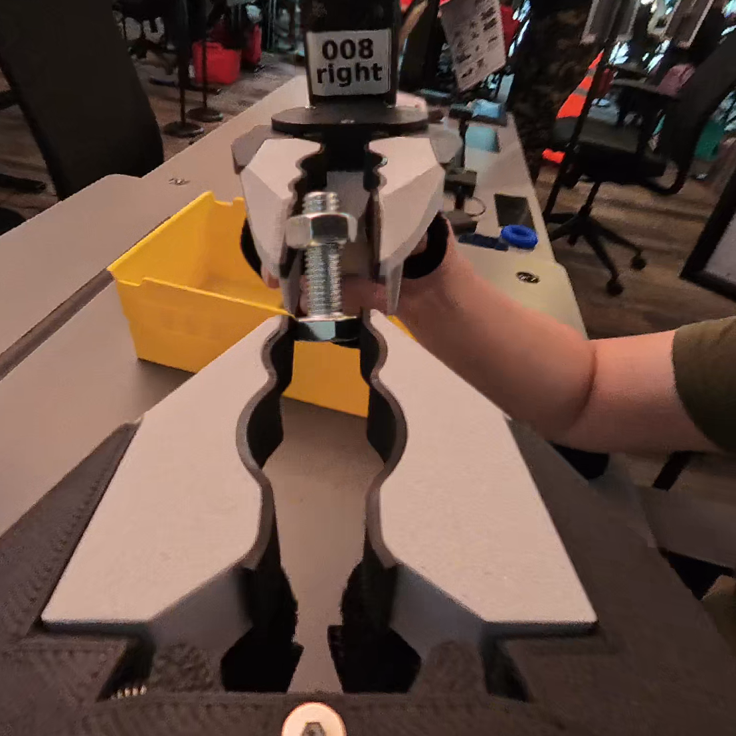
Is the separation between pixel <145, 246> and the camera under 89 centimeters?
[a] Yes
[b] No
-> [a]
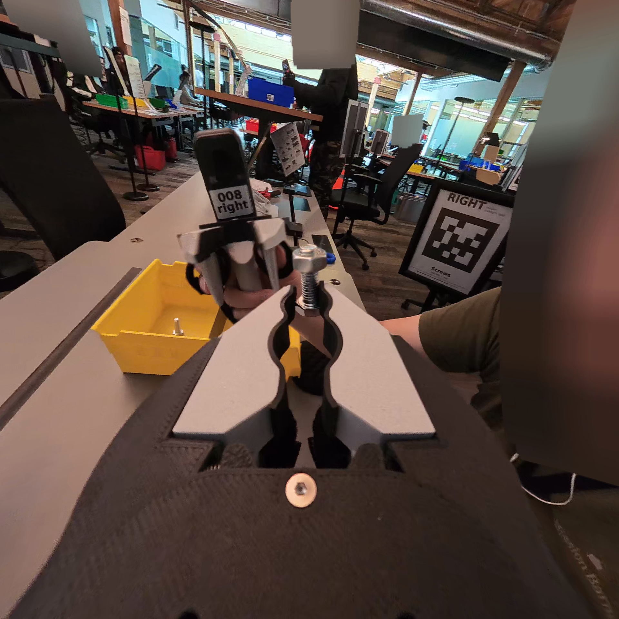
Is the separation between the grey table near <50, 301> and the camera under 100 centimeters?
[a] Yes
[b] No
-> [a]
